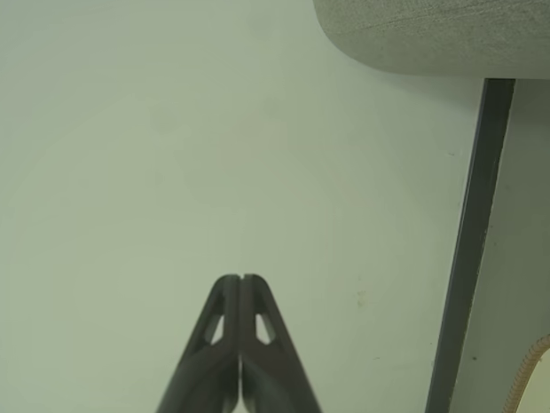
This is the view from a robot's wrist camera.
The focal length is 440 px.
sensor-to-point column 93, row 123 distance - 55.2 cm
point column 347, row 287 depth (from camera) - 70.0 cm
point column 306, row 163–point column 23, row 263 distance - 41.4 cm
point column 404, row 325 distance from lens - 74.4 cm
